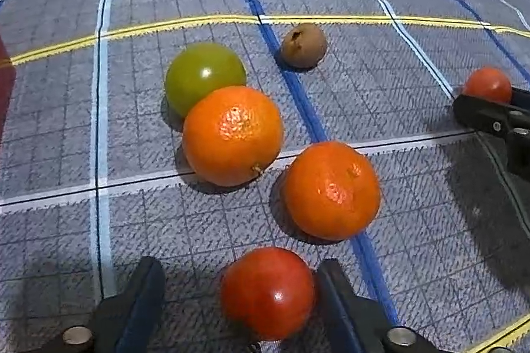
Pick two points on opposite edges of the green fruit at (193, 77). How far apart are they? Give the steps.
True size ≈ 3.7 cm
Endpoints: (164, 95), (236, 53)
Size in the image = sqrt((236 - 164)^2 + (95 - 53)^2) = 83 px
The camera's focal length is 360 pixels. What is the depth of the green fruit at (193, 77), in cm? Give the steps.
Distance = focal length * true size / size in the image = 360 * 3.7 / 83 = 16.0 cm
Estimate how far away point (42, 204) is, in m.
0.14
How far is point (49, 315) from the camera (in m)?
0.12
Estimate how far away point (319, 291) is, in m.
0.11
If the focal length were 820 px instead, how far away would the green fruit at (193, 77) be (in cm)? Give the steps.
Distance = focal length * true size / size in the image = 820 * 3.7 / 83 = 36.6 cm
